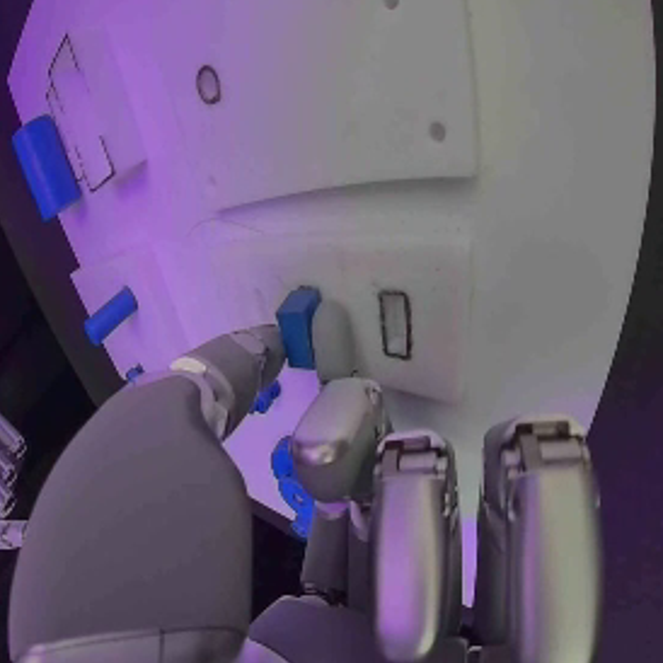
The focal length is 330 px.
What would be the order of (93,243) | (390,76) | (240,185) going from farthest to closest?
(93,243) > (240,185) > (390,76)

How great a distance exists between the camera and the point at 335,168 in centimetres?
10.7

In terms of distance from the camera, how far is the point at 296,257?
136mm

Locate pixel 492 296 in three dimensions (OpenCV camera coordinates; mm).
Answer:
(56, -11, 110)

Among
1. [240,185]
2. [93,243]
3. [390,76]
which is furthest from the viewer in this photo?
[93,243]

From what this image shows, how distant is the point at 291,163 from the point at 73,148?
6.39 inches

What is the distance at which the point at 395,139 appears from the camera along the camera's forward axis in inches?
3.75

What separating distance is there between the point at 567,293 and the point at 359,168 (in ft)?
0.245

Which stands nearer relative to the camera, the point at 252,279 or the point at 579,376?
the point at 579,376

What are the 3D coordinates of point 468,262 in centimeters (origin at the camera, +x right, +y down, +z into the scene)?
(4.5, -1.9, 10.6)

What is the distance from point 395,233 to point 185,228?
0.373 ft

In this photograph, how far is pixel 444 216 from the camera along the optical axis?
4.14 inches

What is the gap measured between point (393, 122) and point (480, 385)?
86mm

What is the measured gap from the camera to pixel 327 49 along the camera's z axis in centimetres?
9.1

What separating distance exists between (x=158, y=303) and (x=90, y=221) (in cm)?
8.8

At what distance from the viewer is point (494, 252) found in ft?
0.337

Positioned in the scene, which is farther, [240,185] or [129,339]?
[129,339]

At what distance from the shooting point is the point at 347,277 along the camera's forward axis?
0.128 m

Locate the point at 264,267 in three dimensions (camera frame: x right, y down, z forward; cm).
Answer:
(-2.9, -2.3, 14.6)

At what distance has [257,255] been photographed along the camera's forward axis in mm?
145

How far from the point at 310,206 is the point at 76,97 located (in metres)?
0.144

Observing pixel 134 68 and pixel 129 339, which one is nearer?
pixel 134 68

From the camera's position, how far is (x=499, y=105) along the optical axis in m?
0.082
